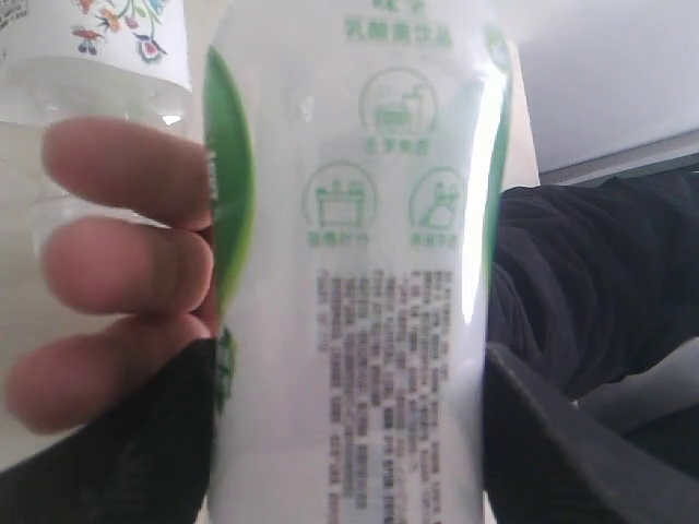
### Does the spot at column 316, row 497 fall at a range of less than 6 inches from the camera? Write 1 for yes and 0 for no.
1

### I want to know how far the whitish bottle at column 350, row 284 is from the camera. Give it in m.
approximately 0.086 metres

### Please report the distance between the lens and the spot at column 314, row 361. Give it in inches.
approximately 3.4 inches

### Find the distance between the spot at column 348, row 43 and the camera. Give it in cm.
approximately 8.4 centimetres

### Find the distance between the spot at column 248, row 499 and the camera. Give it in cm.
approximately 8.7 centimetres

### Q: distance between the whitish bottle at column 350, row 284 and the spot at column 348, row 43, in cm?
approximately 3.8 centimetres

